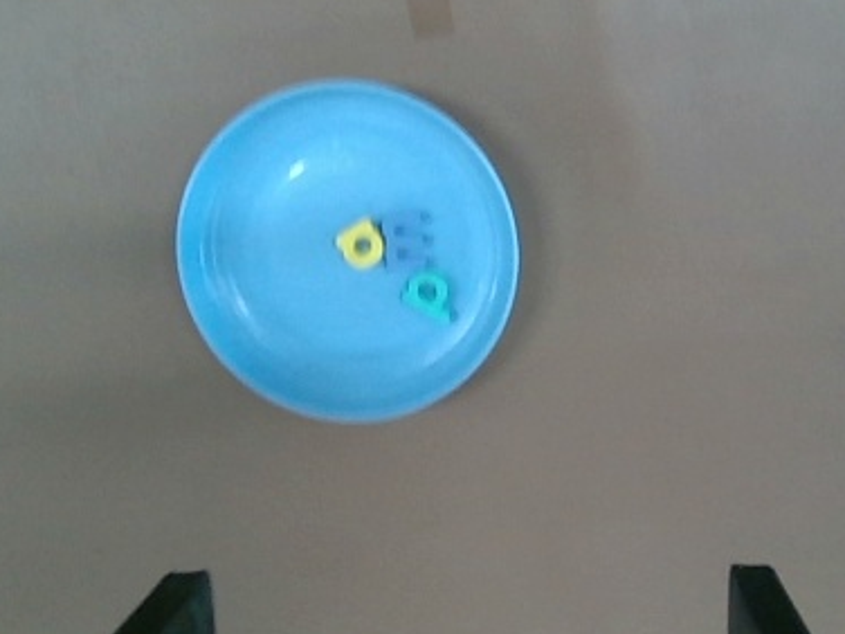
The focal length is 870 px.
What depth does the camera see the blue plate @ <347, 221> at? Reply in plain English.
Roughly 51.7 centimeters.
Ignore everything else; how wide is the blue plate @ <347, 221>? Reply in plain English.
About 19.7 centimeters, judging by the image.
